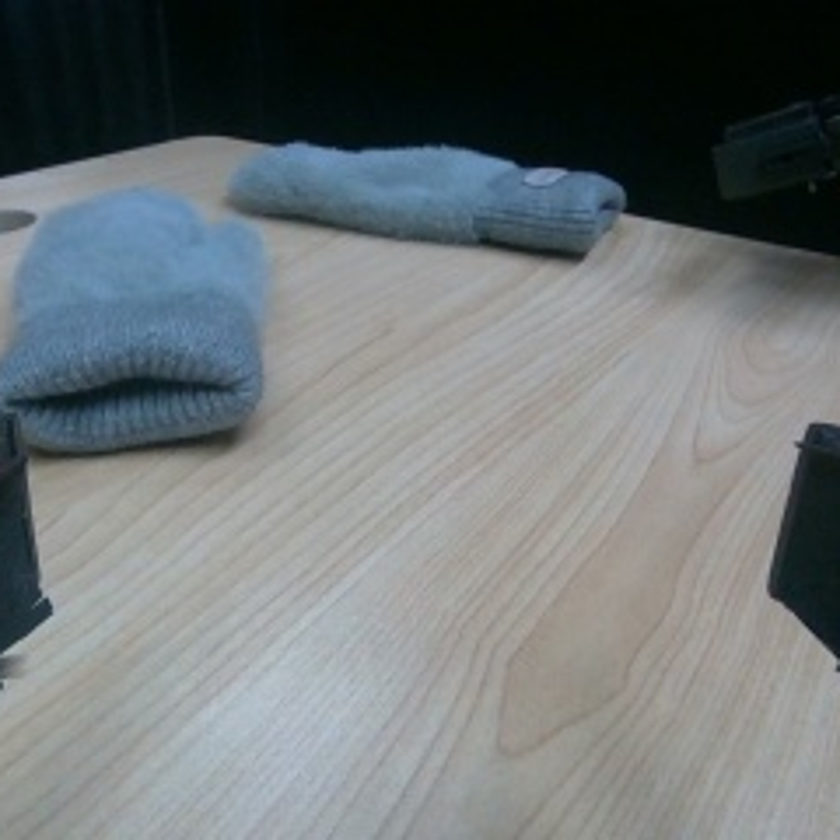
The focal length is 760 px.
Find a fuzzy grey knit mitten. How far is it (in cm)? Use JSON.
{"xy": [127, 365], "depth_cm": 21.9}
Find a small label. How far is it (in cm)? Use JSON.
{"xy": [547, 176], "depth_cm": 39.1}
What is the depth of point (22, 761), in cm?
14.3
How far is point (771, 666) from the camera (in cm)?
16.5
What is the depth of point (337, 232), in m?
0.420
